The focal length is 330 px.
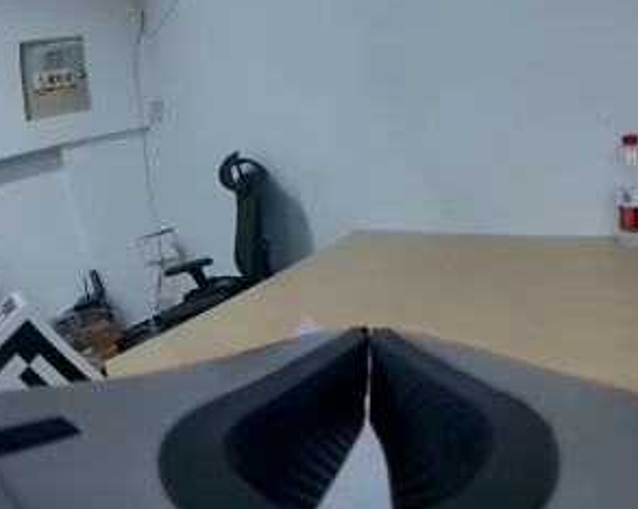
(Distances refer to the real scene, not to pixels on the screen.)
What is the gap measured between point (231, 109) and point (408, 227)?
3.379ft

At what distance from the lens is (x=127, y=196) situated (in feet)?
7.443

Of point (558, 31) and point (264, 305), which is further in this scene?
point (264, 305)

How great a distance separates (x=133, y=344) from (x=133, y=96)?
5.764 ft

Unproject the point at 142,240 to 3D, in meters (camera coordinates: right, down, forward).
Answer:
(-1.279, -0.057, 2.332)

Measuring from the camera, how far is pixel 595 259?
525 mm

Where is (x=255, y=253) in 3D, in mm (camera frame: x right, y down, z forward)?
(-252, -1, 1341)

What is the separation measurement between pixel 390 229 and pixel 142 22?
2.488 meters

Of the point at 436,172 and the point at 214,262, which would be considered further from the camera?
the point at 214,262

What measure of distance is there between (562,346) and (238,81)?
4.853 ft

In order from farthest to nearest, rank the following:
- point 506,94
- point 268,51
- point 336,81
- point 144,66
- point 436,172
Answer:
point 144,66 → point 268,51 → point 336,81 → point 436,172 → point 506,94

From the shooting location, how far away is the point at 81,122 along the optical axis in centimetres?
197.9

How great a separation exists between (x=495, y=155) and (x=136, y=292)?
252.1cm

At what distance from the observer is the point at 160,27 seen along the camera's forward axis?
70.14 inches

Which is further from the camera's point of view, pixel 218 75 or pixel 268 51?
pixel 218 75

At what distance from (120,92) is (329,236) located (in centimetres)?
200.3

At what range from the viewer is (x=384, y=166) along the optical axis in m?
0.949

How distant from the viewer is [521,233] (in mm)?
728

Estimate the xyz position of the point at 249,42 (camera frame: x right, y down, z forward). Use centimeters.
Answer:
(-32.1, -85.6, 117.4)

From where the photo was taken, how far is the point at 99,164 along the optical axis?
2115 mm

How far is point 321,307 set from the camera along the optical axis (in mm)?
711

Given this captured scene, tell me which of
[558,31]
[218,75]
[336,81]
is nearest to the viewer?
[558,31]

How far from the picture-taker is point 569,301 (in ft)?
1.519
